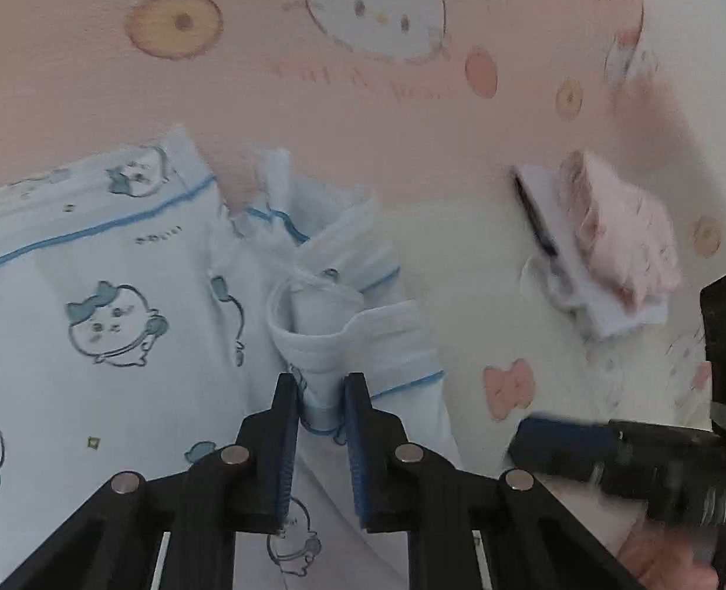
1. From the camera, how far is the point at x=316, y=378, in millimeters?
124 mm.
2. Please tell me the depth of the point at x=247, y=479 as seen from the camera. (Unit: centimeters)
7.2 cm.
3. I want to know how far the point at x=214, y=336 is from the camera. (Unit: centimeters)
14.6 cm.
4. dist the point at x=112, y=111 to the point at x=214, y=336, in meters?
0.157 m.
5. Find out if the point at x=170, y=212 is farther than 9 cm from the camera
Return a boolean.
True
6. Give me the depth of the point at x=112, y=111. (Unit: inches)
6.3 in.
